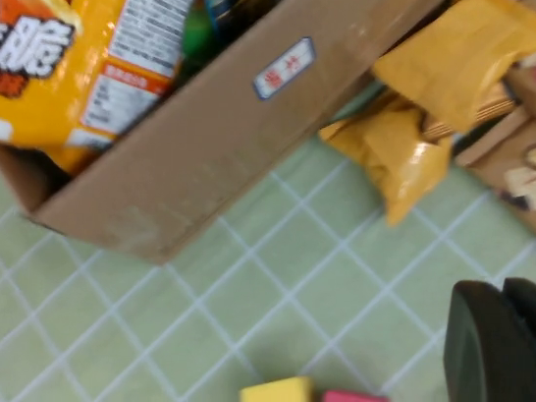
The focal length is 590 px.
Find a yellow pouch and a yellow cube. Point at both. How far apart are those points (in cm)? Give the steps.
Yellow pouch: at (449, 65), depth ~ 36.3 cm
Yellow cube: at (296, 384), depth ~ 34.2 cm
Gap across the image ~ 20.9 cm
Depth gap = 36.3 - 34.2 = 2.1 cm
Distance = sqrt(gap across the image**2 + depth gap**2) = sqrt(20.9**2 + 2.1**2) = 21.0 cm
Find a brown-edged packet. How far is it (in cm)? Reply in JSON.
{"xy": [516, 158], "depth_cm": 37.0}
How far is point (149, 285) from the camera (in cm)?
42.5
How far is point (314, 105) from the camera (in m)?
0.399
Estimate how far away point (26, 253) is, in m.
0.460
